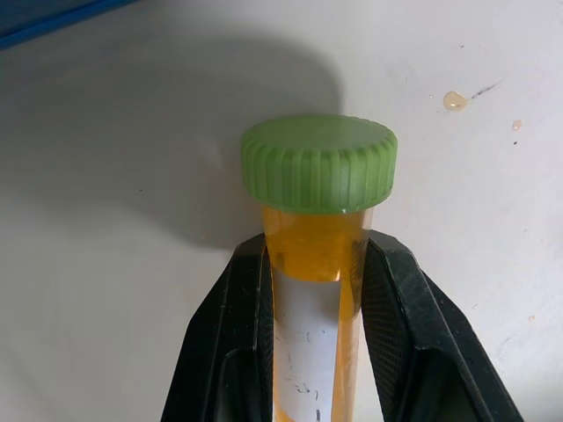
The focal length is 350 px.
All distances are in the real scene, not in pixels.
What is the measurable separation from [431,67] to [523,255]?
0.08m

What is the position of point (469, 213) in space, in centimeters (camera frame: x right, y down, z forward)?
(6.4, 0.0, 11.8)

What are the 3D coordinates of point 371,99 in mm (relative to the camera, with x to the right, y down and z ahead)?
(24, -31, 95)

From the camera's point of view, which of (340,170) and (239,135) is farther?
(239,135)

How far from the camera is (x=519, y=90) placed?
101 mm

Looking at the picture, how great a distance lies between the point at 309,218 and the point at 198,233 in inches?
1.68

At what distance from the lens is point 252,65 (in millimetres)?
87

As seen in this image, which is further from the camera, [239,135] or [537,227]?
[537,227]

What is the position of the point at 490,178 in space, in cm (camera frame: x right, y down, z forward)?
(6.8, -1.1, 11.3)

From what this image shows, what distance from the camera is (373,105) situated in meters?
0.10

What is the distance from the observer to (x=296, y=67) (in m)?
0.09

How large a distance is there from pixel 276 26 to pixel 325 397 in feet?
0.33

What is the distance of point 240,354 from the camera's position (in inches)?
2.38

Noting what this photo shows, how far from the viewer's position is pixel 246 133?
0.08m

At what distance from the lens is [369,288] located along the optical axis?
0.277 feet

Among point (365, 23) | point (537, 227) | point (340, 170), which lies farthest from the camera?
point (537, 227)

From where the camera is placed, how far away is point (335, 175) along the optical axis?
66 millimetres

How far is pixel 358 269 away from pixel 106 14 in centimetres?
8.3

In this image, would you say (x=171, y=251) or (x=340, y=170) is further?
(x=171, y=251)

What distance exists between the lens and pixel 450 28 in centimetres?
9.1

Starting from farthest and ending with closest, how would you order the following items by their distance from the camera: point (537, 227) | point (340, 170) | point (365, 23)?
point (537, 227) > point (365, 23) > point (340, 170)

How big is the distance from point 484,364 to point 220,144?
7.6 cm

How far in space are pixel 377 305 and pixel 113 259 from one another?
7.7cm
